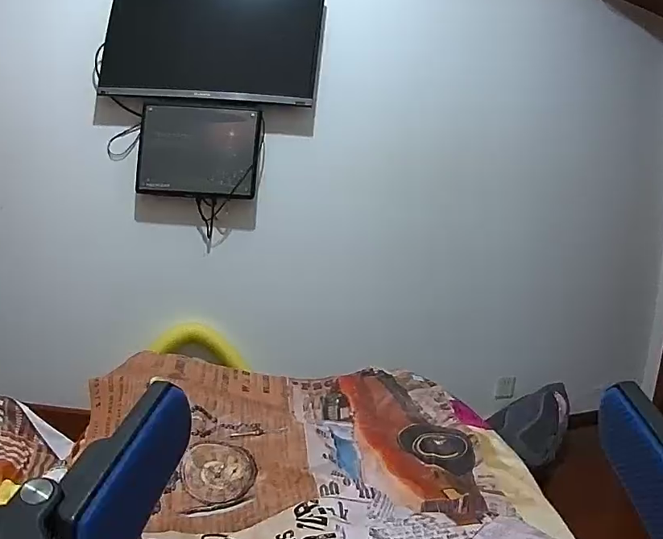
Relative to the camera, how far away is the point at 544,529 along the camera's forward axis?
27.35 inches

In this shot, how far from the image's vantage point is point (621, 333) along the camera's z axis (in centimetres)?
202.0

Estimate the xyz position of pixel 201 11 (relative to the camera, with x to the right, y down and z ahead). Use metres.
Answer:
(-0.446, -0.828, 1.425)

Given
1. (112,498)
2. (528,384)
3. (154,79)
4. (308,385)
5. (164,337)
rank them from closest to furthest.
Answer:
(112,498) → (308,385) → (154,79) → (164,337) → (528,384)

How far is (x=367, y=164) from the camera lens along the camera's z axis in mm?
1679

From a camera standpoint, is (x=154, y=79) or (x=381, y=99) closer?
(x=154, y=79)

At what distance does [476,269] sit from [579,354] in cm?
69.6

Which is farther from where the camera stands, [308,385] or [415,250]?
[415,250]

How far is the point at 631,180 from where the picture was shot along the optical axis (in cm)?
190.3

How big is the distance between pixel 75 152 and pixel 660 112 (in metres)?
2.490

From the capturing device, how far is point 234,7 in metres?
1.442

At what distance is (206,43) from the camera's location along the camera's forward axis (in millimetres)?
1447

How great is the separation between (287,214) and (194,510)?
112.3 cm

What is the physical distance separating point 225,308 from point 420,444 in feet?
3.090

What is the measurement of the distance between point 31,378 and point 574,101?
240.1 cm

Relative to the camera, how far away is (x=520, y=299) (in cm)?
187.7

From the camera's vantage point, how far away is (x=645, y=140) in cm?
189.0

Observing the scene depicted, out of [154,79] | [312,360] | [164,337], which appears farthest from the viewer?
[312,360]

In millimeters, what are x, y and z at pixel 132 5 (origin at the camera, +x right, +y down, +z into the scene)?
(-685, -851, 1375)

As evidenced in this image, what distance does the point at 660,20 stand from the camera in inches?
71.67

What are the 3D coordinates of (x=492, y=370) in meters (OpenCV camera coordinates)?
(0.645, 0.414, 1.907)

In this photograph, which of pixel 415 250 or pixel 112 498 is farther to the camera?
pixel 415 250

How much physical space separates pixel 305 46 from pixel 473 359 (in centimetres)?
132.1
